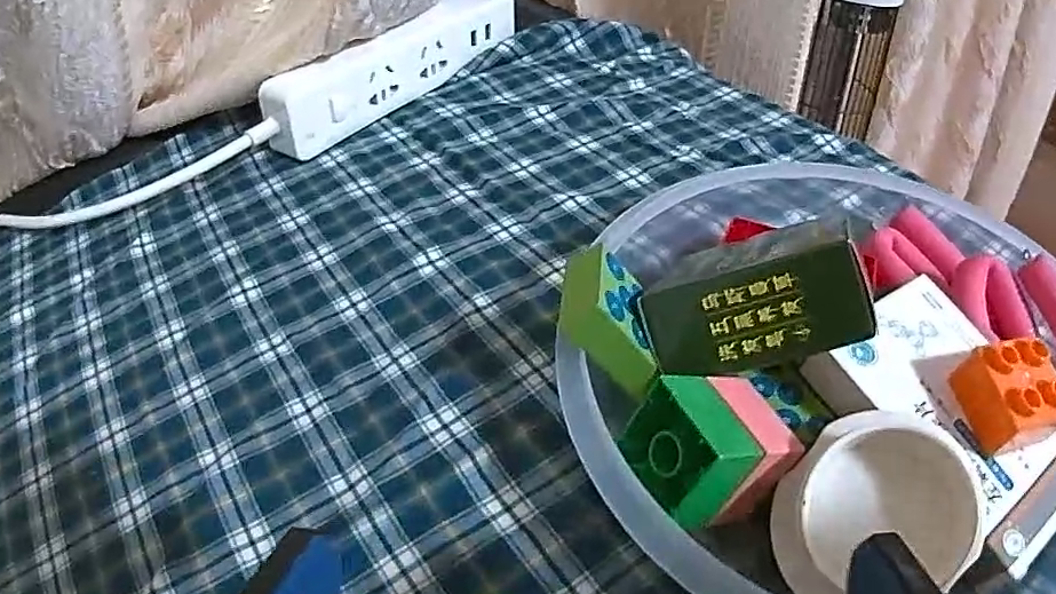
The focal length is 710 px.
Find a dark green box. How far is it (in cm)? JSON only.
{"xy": [780, 295], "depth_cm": 19.4}
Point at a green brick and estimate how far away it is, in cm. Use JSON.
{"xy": [602, 322], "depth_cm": 20.2}
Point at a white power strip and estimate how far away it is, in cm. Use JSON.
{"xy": [316, 104], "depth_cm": 34.6}
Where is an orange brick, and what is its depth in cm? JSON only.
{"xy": [1009, 388], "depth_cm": 18.9}
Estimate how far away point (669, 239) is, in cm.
28.1
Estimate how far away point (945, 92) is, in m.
1.048
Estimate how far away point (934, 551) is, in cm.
16.7
